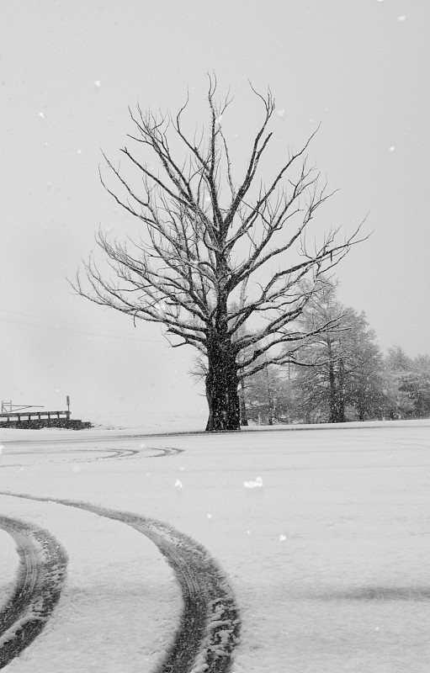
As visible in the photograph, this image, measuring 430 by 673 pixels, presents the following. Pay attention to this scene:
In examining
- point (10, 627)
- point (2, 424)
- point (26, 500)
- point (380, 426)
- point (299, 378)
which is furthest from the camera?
point (299, 378)

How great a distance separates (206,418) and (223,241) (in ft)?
125

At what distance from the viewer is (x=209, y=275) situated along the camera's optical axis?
15.6 metres

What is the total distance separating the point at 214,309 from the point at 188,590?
14083mm

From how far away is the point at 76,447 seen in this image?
9133mm

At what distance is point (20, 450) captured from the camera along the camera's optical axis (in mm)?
9078

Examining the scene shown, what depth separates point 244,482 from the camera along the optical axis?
4121 mm

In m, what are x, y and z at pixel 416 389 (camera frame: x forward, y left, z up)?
(49.69, -18.68, -4.94)

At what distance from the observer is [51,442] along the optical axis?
11164 millimetres

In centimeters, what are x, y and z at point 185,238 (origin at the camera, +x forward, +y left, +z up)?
(1625, 89, 297)

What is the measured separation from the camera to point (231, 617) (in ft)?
4.91

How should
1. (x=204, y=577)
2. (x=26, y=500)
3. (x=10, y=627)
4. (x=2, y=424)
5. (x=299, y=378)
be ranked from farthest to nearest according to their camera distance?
(x=299, y=378) > (x=2, y=424) > (x=26, y=500) > (x=204, y=577) > (x=10, y=627)

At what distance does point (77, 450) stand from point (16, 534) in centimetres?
609

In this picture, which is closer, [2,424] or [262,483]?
[262,483]

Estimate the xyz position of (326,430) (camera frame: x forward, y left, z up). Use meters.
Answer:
(13.83, -2.86, -2.42)

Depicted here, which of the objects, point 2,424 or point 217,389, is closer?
point 217,389

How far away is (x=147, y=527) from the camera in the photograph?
105 inches

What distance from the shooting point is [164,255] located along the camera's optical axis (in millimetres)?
15750

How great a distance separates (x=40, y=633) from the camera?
4.58ft

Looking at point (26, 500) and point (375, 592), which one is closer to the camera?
point (375, 592)

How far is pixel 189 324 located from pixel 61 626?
15.0 metres

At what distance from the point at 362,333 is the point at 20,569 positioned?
3666 centimetres

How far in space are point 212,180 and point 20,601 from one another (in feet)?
53.0
